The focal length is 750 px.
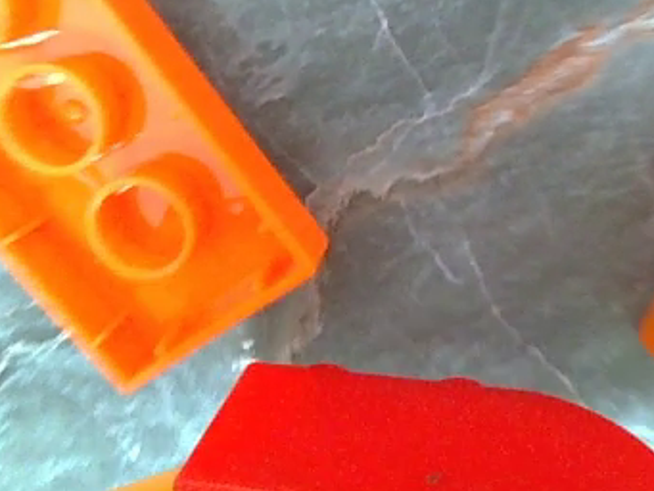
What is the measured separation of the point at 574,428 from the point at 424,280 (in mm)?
35

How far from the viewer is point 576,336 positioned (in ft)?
0.333

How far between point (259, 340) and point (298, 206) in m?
0.026

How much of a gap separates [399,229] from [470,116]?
0.018m

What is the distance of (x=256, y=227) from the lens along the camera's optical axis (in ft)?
0.308

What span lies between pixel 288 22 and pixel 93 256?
38mm

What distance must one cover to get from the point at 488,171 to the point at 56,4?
2.17 inches

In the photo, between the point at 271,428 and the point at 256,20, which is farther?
the point at 256,20

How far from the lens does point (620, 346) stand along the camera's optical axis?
10.1 centimetres

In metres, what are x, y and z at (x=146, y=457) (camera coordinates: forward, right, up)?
(0.123, -0.027, -0.033)

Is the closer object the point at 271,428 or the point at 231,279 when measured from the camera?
the point at 271,428

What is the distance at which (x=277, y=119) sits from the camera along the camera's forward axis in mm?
99

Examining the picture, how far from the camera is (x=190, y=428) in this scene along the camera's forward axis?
4.71 inches

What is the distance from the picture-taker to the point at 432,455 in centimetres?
6.8

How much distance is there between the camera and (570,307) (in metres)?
0.100

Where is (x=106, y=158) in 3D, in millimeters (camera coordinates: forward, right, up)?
(96, -26, 11)

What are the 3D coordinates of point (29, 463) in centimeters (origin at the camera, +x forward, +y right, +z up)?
(12.8, -4.6, -3.4)

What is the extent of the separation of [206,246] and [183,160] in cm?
1.1

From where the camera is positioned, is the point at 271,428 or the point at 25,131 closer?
the point at 271,428

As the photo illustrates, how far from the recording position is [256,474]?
6.7 centimetres

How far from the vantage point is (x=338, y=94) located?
96mm
